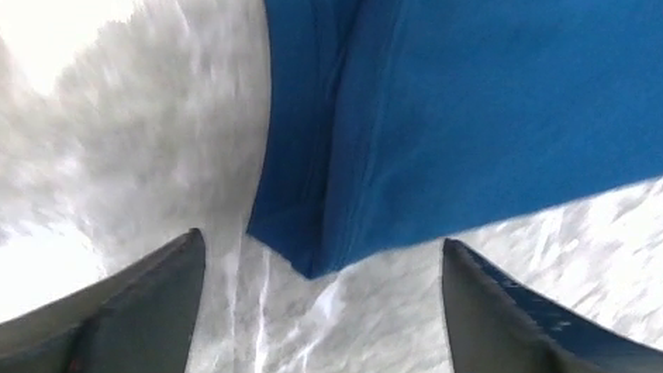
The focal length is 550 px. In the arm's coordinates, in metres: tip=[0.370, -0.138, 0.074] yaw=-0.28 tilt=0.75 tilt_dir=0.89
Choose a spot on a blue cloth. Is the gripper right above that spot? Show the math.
Blue cloth: at (517, 28)
Where the gripper would land: (275, 200)
Gap right in the picture ≈ 0.094 m
Gap up in the picture ≈ 0.064 m
Picture right, in the arm's axes = (cos(yaw), sin(yaw)) = (cos(-0.28), sin(-0.28)) = (0.961, -0.276)
Picture up, in the arm's axes = (-sin(yaw), cos(yaw)) = (0.276, 0.961)
Move = gap right × picture right + gap up × picture up = 0.094 × (0.961, -0.276) + 0.064 × (0.276, 0.961) = (0.108, 0.036) m
Target = tip + move = (0.370, -0.138) + (0.108, 0.036) = (0.478, -0.102) m
Length of the move = √(0.108² + 0.036²) = 0.114 m
Lined up (within 0.02 m)? 0.114 ≥ 0.02, so no
